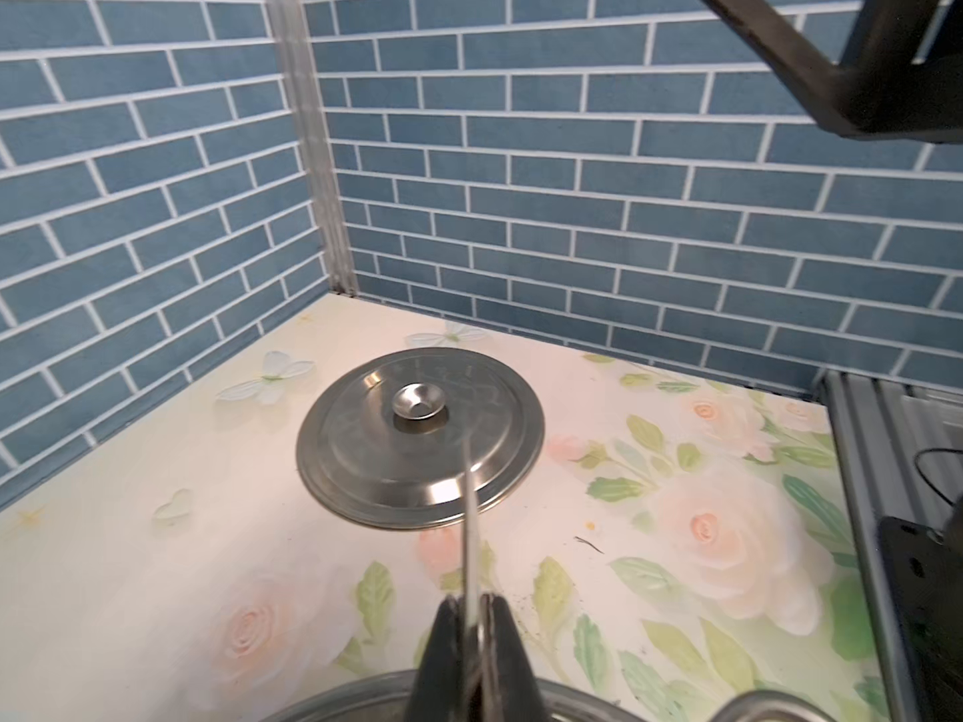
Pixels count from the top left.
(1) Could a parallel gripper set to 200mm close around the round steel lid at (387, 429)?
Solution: no
